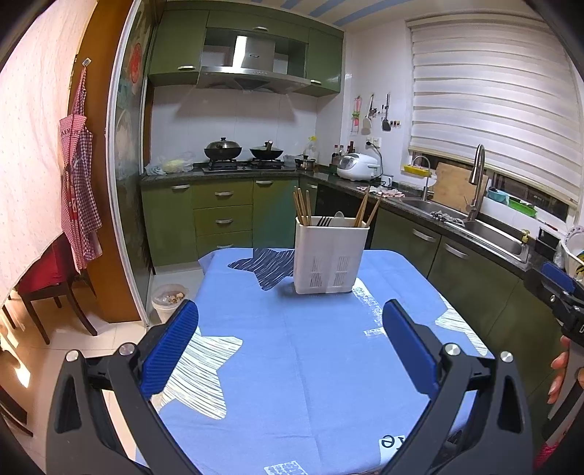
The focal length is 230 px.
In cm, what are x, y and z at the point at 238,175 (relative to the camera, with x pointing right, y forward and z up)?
(-38.2, 161.8, 48.4)

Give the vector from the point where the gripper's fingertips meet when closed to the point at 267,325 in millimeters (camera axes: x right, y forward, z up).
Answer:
(-39, 255, -120)

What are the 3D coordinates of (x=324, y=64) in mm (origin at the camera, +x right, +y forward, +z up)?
(332, 1630, 1667)

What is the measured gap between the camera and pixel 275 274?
0.542 metres

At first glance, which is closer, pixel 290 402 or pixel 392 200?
pixel 290 402

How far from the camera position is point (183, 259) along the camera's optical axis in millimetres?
1710

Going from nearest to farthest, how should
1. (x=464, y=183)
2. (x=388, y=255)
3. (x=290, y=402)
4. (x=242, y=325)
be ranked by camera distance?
1. (x=290, y=402)
2. (x=242, y=325)
3. (x=388, y=255)
4. (x=464, y=183)

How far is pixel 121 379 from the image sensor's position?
4.8cm

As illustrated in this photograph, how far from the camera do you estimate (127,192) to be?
107.1 centimetres

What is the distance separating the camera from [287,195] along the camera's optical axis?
1867 millimetres

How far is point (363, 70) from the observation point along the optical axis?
1588 millimetres

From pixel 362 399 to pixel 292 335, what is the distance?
0.542 feet

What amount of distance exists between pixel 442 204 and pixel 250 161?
1672 millimetres

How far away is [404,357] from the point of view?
0.265 feet

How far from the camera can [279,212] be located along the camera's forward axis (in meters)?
1.903

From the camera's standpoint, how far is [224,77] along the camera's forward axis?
1.409 m

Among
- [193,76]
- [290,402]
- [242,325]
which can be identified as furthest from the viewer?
[193,76]

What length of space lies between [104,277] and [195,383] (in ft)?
3.778

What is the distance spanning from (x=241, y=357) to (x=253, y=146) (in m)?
2.121

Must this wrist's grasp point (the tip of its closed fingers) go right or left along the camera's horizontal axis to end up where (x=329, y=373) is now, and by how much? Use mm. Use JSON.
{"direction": "right", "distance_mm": 60}

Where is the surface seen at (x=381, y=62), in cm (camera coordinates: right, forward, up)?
(81.1, 138.9, 156.6)

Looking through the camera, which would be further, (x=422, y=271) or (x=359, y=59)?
(x=359, y=59)

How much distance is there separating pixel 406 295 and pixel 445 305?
0.378ft

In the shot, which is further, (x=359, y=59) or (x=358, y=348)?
(x=359, y=59)

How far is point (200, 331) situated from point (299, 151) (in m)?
2.289

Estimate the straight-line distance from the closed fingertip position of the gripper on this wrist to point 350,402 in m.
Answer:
0.238

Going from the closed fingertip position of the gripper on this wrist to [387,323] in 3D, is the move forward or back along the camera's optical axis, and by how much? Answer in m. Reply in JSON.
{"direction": "back", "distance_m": 0.027}
